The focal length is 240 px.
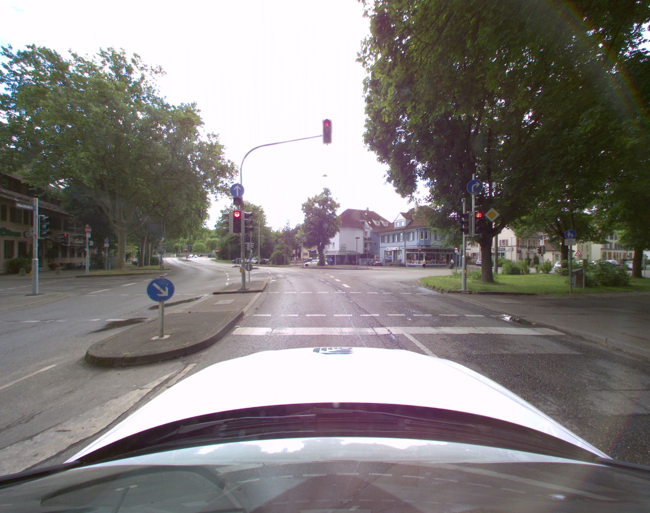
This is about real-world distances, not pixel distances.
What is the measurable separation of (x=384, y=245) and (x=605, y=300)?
43928 millimetres

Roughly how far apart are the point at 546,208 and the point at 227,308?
26.2m

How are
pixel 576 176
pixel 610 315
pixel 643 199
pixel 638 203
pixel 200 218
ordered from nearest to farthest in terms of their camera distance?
pixel 610 315
pixel 576 176
pixel 643 199
pixel 638 203
pixel 200 218

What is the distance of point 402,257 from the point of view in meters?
48.0

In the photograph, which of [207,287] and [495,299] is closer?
[495,299]

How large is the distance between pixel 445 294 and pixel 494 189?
21.5 feet

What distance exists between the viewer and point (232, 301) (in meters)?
8.10

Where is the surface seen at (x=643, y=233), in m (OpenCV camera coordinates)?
(21.75, -1.47, 16.88)

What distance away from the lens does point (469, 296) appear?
9.35 metres

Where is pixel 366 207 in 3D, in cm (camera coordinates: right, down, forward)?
(1010, -1296, 6690)

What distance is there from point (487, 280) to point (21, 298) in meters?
22.1

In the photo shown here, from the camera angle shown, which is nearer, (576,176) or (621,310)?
(621,310)

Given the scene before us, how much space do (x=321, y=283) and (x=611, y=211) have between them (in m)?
19.1

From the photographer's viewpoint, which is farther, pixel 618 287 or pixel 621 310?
pixel 618 287

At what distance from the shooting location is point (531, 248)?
51.2m

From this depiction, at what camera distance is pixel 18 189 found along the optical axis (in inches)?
927

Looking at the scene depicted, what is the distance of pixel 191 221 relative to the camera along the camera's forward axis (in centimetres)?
3454

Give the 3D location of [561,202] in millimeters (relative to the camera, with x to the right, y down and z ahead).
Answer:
(8747, -1968, 9183)

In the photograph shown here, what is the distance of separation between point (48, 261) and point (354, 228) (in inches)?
1918

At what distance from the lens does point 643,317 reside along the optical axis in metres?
6.26

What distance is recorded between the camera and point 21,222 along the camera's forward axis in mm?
22671

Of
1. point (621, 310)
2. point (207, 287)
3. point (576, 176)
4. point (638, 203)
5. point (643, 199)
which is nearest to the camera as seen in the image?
point (621, 310)

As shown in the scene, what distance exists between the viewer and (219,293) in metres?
10.3
